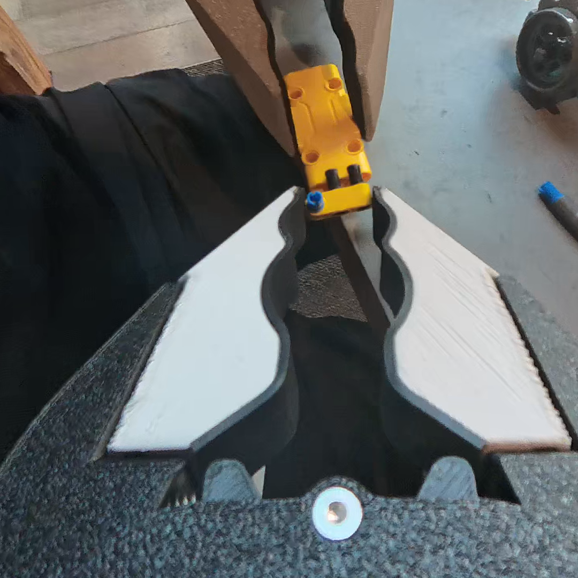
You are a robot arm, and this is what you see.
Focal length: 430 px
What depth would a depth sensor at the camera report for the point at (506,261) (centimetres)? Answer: Close to 14.5 centimetres.
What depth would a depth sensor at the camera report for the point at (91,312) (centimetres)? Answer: Close to 21.1 centimetres.
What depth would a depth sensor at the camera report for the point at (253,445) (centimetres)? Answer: Close to 7.5 centimetres.
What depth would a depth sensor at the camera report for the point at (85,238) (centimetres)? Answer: Close to 22.8 centimetres.
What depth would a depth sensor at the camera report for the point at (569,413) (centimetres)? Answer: Close to 6.6 centimetres.
